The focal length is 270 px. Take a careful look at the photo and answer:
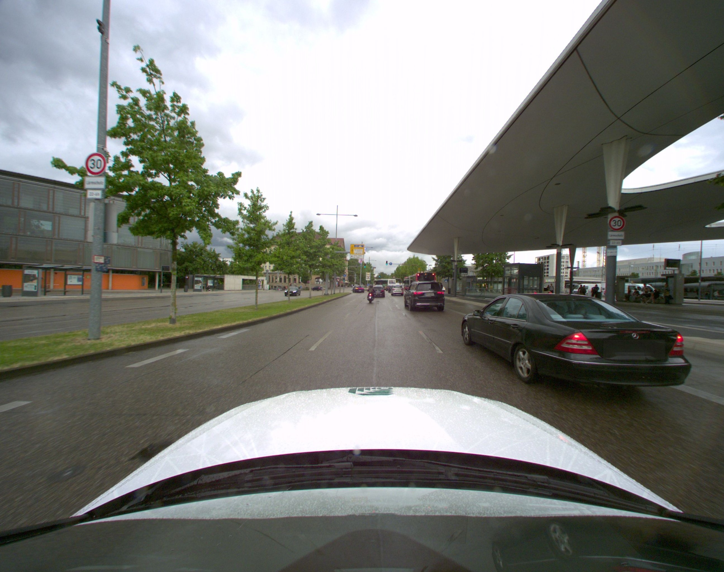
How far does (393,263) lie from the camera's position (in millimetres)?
55880

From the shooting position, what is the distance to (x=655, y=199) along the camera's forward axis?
18.0 metres

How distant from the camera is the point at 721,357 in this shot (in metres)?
5.64

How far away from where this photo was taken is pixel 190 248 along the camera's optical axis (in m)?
55.3

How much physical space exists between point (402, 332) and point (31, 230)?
49.0 meters

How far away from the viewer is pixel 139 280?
42589mm

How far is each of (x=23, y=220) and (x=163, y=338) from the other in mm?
45456

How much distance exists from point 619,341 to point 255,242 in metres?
15.7

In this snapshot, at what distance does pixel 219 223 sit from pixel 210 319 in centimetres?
396

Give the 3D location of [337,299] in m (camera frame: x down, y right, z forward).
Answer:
(1.58, -3.09, 28.13)

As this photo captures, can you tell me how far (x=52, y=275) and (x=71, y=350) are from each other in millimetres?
45174

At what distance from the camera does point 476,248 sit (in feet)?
133

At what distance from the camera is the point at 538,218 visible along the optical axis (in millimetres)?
22776

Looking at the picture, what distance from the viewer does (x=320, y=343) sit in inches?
285

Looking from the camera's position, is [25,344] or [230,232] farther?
[230,232]

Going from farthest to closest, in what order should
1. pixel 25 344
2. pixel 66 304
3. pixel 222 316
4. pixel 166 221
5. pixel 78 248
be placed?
1. pixel 78 248
2. pixel 66 304
3. pixel 222 316
4. pixel 166 221
5. pixel 25 344

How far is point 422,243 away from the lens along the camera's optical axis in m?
39.6

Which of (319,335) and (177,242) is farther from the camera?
(177,242)

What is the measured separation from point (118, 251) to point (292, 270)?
115ft

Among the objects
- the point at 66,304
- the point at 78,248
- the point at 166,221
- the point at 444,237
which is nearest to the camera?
the point at 166,221

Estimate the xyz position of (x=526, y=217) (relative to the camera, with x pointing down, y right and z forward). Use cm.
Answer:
(-550, 1341, 2271)

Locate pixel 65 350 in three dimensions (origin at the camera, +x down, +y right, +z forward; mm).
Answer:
(1423, -6614, 5939)

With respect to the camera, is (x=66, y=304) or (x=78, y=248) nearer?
(x=66, y=304)
